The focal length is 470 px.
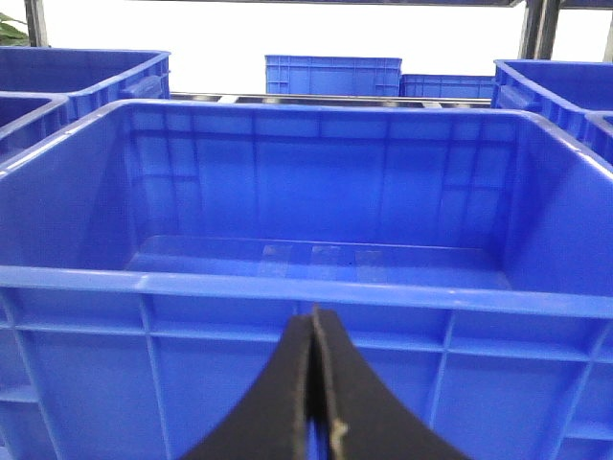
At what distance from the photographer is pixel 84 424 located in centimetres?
25.5

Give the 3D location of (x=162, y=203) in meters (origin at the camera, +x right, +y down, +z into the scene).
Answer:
(-0.161, -0.018, 0.539)

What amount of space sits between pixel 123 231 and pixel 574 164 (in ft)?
1.385

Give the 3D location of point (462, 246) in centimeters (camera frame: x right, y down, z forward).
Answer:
(18.1, 3.2, 54.1)

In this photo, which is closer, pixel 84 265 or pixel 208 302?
pixel 208 302

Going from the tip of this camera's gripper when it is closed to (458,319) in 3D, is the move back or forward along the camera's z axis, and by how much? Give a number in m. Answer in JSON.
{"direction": "forward", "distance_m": 0.091}

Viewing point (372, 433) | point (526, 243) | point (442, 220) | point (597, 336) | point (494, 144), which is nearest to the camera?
point (372, 433)

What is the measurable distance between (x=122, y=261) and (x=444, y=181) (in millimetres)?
351

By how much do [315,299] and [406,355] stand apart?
2.10 inches

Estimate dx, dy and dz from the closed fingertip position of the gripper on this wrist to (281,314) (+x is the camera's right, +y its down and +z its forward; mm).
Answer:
(-13, 12, 99)

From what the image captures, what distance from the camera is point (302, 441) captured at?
66mm

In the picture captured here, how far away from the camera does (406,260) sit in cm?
52.1

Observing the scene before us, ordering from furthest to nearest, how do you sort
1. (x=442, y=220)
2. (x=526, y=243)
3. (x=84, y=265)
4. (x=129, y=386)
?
(x=442, y=220) → (x=526, y=243) → (x=84, y=265) → (x=129, y=386)

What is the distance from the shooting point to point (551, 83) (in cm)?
77.1

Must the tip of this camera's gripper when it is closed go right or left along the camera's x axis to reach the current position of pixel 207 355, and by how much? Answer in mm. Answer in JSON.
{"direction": "left", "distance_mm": 49}

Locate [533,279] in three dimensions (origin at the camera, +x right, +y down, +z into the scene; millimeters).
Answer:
(208, 55, 431)

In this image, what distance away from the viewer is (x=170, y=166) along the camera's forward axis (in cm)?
51.8

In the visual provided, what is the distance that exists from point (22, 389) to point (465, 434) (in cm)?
22.8

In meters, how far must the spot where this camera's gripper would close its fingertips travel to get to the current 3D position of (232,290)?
0.100

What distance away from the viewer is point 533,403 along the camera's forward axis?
0.758ft

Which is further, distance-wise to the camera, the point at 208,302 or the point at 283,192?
the point at 283,192

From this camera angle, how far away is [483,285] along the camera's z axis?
0.482m

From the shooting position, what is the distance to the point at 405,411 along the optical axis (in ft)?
0.240

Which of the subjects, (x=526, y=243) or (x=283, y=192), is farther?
(x=283, y=192)

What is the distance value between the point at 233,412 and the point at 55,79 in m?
0.896

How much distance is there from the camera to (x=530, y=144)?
0.453 m

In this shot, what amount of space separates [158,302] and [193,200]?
0.330m
